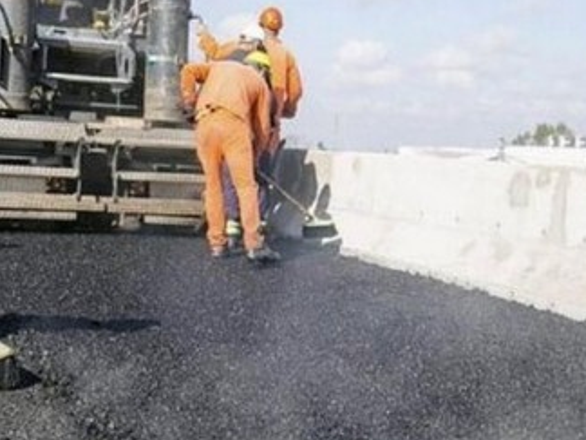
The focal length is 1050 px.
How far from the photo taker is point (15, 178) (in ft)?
24.0

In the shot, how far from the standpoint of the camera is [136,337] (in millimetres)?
4176

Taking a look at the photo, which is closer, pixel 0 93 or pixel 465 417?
pixel 465 417

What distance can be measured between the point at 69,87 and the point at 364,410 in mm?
5307

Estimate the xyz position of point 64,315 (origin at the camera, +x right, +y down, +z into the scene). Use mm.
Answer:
(-1010, 424, 4587)

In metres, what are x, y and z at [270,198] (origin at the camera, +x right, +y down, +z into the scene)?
(-0.19, -0.18, 8.53)

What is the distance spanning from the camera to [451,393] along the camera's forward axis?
140 inches

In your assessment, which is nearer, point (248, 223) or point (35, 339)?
point (35, 339)

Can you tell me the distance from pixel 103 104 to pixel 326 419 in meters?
5.34

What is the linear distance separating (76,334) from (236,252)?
2.83 meters

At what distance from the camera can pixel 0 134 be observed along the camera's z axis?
7.26 metres

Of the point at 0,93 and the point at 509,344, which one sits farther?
the point at 0,93

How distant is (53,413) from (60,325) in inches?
49.6

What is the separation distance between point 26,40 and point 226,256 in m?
2.19

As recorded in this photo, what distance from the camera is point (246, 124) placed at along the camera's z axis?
6.75 meters

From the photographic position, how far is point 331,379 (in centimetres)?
368

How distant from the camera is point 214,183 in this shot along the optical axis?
682 centimetres

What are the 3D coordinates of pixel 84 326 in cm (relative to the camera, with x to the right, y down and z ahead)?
(-88, 45, 437)

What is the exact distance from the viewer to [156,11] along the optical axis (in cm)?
766

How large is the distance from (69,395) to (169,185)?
4446 mm

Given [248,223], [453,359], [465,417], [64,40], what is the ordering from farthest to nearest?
1. [64,40]
2. [248,223]
3. [453,359]
4. [465,417]

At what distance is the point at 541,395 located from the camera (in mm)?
3585

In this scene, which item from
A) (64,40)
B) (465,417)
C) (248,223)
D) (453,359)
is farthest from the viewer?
(64,40)
